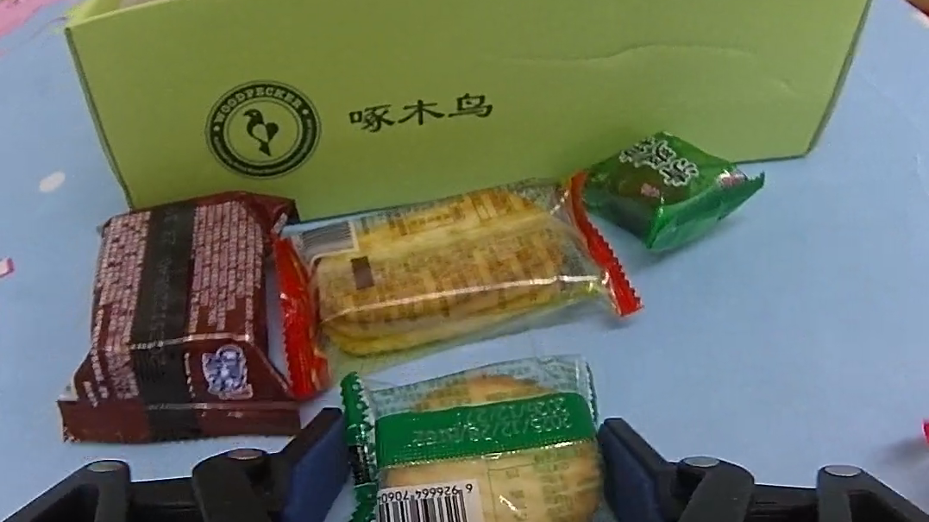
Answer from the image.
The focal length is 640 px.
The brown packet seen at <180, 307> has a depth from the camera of 0.162 m.
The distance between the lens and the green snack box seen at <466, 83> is 0.198 m.
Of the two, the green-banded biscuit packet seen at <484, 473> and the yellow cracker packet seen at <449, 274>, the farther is the yellow cracker packet.
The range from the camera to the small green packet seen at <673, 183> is 0.199 m.
